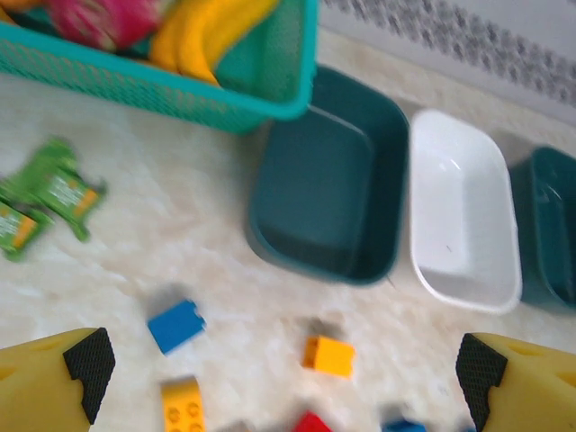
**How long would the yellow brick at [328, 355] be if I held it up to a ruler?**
About 1.9 inches.

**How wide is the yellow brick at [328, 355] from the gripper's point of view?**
About 1.3 inches.

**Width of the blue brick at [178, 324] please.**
About 1.5 inches.

